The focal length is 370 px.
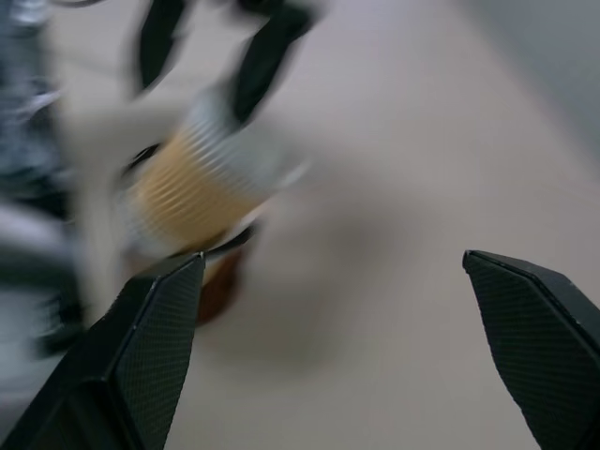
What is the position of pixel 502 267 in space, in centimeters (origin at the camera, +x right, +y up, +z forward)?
(4.8, -1.0, 8.5)

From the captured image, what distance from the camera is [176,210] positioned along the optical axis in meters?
0.223

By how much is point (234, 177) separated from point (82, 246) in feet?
0.650

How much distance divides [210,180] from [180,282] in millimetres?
126

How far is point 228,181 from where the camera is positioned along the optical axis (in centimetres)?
20.4

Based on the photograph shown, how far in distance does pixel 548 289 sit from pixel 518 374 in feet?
0.068

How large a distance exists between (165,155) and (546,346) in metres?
0.203

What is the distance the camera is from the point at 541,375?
70 mm

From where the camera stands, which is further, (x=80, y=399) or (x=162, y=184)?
(x=162, y=184)

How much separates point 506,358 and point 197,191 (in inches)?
6.73

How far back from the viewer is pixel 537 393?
72 millimetres

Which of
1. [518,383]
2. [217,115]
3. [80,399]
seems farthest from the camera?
[217,115]

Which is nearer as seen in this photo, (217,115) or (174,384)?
(174,384)

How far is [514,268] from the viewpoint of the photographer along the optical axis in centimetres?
8.1

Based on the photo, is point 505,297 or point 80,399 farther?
point 505,297

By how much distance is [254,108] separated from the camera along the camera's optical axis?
197 mm

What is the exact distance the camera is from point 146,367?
6.5 cm

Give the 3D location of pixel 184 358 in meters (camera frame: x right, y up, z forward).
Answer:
(-0.026, -0.031, 0.086)

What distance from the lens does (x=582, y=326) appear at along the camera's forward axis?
0.204 ft

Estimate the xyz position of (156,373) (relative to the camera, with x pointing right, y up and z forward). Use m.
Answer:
(-0.026, -0.028, 0.069)

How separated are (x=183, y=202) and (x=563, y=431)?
0.647 feet

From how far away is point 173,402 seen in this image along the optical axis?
3.07 inches

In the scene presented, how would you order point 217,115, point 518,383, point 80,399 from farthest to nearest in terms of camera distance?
point 217,115
point 518,383
point 80,399
